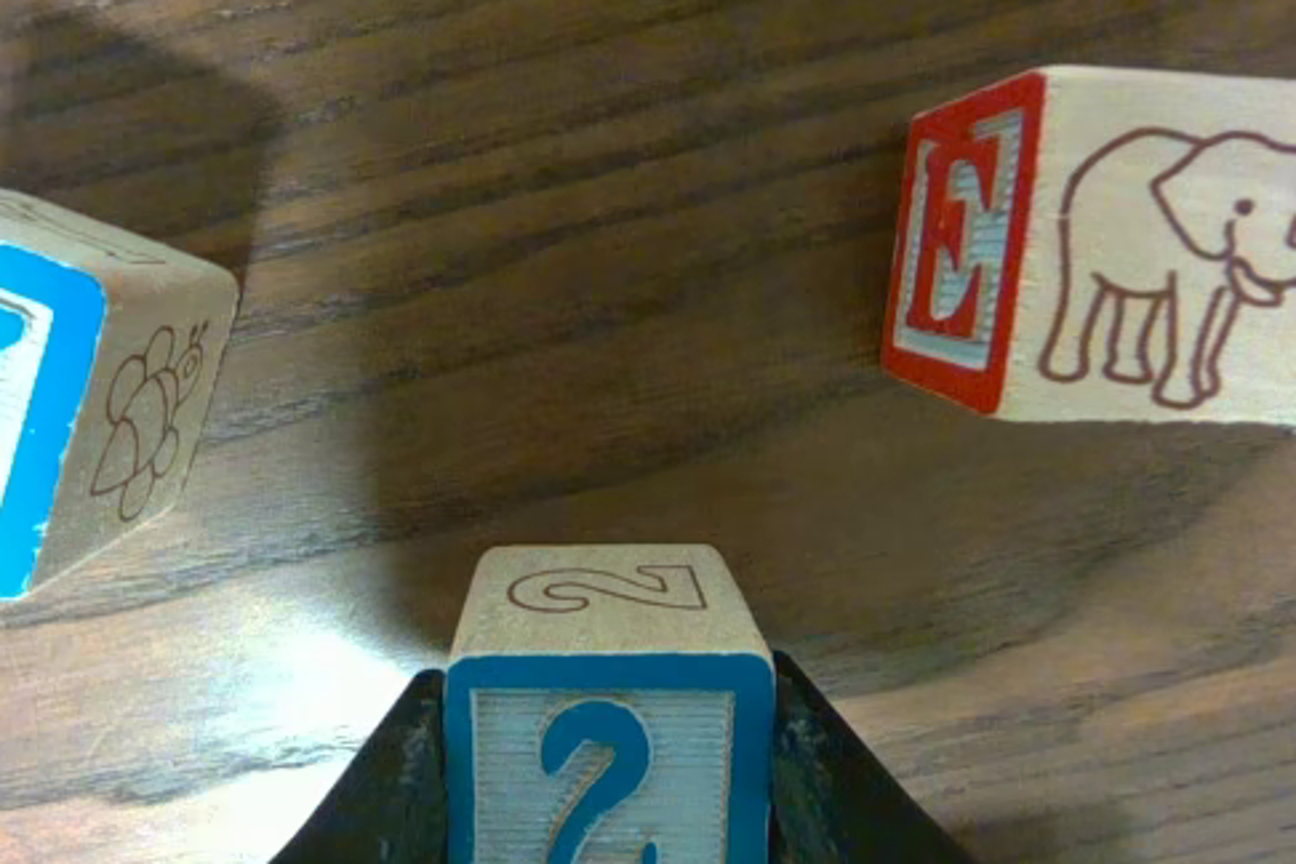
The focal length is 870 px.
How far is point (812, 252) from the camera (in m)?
0.10
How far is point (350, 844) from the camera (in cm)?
6.1
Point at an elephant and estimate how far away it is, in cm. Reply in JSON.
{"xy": [1140, 241], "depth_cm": 6.7}
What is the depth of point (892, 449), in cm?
10.2
